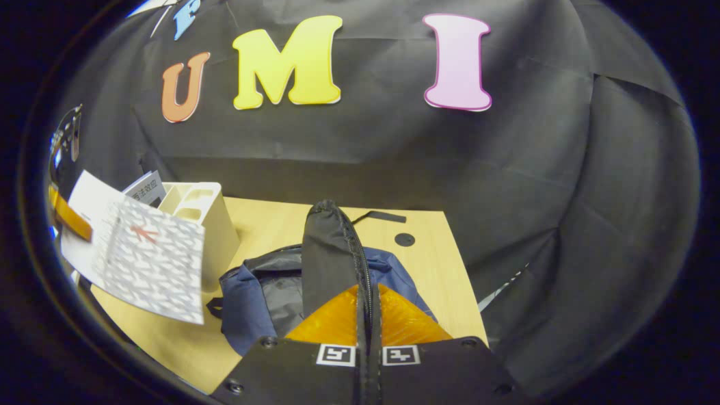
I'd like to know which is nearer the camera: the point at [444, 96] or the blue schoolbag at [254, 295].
the blue schoolbag at [254, 295]
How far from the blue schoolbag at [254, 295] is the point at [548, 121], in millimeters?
around 878 millimeters
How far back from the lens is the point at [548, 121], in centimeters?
around 42.6 centimeters
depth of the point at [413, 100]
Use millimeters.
around 493 millimeters
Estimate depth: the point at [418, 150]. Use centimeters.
around 56.7 centimeters
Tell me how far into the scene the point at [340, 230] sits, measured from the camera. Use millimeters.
around 184 millimeters
